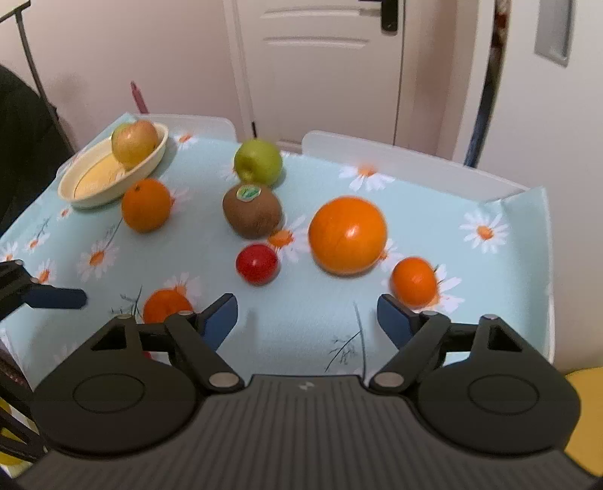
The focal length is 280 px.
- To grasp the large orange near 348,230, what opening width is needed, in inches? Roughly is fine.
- 2 in
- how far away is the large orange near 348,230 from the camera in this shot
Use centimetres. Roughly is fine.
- 19 cm
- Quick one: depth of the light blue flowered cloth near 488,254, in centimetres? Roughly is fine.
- 22 cm
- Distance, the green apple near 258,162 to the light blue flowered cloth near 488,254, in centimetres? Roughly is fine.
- 24 cm
